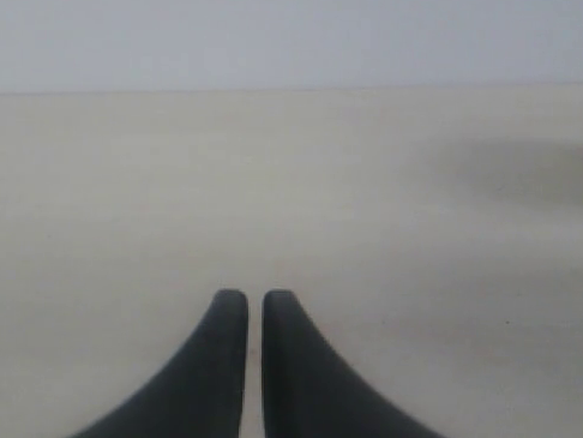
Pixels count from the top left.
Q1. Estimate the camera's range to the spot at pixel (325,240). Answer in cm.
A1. Roughly 44.7 cm from the viewpoint.

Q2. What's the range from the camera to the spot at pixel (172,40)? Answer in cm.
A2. 64.0 cm.

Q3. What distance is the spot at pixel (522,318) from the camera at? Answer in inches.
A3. 15.0 in, roughly.

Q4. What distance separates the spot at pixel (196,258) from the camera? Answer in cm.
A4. Looks like 43.2 cm.

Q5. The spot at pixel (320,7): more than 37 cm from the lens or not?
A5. Yes.

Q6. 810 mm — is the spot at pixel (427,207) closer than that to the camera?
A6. Yes.

